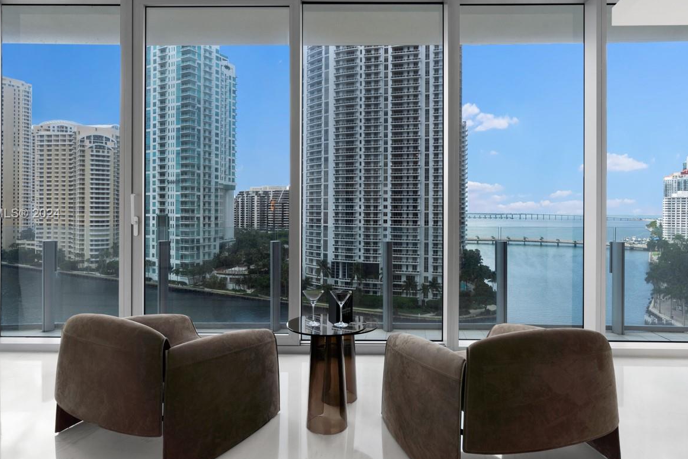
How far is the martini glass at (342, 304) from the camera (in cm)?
272.1
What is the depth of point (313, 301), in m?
2.789
